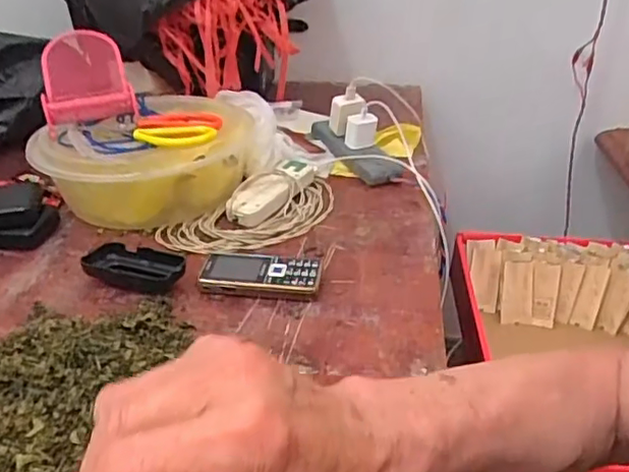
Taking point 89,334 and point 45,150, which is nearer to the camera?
point 89,334

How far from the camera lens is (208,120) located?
2.525 ft

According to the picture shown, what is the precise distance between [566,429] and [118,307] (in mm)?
427

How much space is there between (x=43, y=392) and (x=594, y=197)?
1132 millimetres

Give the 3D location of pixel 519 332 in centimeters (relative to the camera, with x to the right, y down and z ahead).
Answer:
(33.3, 15.6, 98.0)

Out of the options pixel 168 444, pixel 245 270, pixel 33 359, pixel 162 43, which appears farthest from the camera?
pixel 162 43

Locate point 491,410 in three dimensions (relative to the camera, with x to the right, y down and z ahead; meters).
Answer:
(0.093, 0.092, 0.317)

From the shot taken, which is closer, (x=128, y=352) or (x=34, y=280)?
(x=128, y=352)

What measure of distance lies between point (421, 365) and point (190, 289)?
25.0 centimetres

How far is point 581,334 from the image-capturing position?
3.180 ft

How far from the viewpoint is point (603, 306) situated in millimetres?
948

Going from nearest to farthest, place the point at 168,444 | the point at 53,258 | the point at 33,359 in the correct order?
the point at 168,444
the point at 33,359
the point at 53,258

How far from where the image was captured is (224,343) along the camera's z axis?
23.6 centimetres

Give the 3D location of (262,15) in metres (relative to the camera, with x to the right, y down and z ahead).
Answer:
(-0.083, -0.350, 0.957)

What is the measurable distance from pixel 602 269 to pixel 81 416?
79.2 centimetres

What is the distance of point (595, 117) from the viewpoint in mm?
1156

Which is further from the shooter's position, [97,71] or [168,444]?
[97,71]

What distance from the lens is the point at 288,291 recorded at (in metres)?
0.611

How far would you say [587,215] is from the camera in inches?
49.85

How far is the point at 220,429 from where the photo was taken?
19.8cm

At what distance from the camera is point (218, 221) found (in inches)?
30.11

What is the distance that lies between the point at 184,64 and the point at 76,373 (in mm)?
621

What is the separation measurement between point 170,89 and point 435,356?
68.2 cm
